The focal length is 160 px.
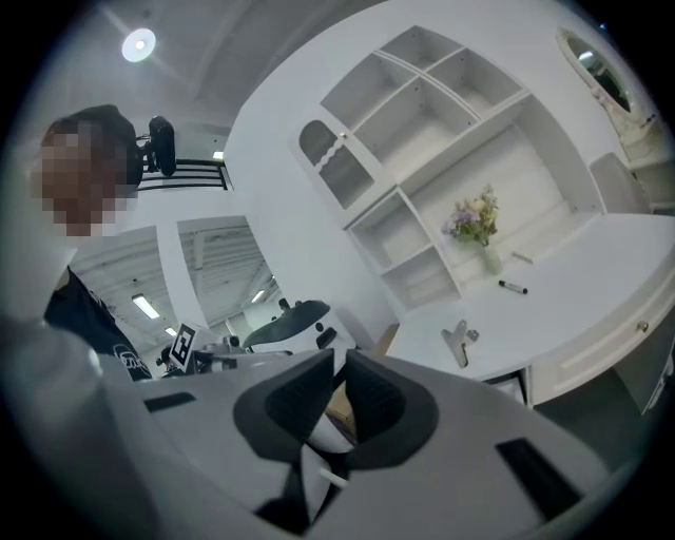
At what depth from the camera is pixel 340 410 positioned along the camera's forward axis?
44.5cm

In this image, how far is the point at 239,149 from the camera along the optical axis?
152.0 cm

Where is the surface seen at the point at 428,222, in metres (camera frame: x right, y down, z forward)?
(0.450, -0.244, 0.719)

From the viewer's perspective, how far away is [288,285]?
151.5cm

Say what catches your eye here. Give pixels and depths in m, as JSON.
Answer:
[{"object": "clip", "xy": [457, 342], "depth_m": 0.349}]

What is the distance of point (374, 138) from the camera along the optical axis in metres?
0.66

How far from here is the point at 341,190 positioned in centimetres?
66.7

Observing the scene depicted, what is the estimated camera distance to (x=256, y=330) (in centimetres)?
80.5

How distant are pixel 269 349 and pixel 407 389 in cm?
82.4

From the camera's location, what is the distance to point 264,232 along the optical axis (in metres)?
1.55

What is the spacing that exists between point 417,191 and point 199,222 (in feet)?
6.47

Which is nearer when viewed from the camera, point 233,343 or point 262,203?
point 233,343

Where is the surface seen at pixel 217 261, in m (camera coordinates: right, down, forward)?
(-2.202, -0.170, 2.462)

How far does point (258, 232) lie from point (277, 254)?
15.88 inches

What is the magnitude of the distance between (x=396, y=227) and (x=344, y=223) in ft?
1.02

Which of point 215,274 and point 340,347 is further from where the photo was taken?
point 215,274

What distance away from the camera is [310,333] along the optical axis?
783mm

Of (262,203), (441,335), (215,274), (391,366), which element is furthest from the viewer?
(215,274)
